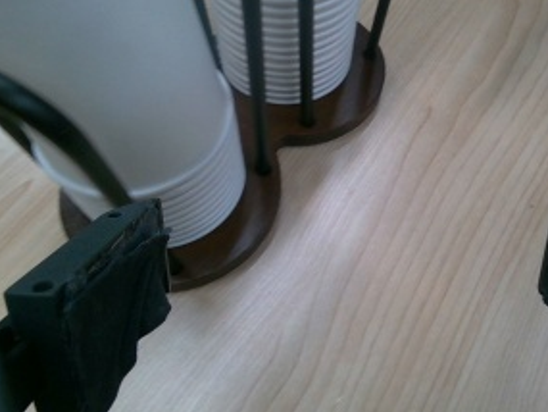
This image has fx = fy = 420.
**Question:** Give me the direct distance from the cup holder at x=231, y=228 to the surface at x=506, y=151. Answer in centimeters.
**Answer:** about 16.0 cm

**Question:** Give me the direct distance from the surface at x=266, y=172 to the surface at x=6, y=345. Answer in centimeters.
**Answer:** about 15.6 cm

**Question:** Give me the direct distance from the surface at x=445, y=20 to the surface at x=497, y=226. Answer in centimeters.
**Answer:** about 15.7 cm

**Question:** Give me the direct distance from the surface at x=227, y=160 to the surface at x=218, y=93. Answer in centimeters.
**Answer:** about 2.9 cm

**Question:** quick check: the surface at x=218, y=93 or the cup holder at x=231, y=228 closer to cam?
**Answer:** the surface at x=218, y=93

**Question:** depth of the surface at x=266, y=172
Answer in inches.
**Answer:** about 8.3 in

